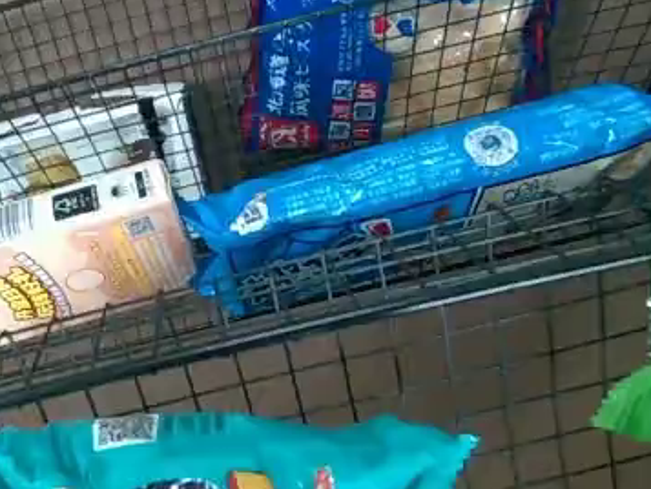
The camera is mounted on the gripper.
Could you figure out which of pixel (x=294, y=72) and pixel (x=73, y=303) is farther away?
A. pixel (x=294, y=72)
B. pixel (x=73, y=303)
A
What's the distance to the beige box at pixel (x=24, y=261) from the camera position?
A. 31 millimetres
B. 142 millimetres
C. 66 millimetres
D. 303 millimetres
D
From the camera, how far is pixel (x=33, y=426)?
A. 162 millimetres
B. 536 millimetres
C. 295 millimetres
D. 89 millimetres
B
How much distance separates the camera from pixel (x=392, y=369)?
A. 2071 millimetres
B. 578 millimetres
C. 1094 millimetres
B
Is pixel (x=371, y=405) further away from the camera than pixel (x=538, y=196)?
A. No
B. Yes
B
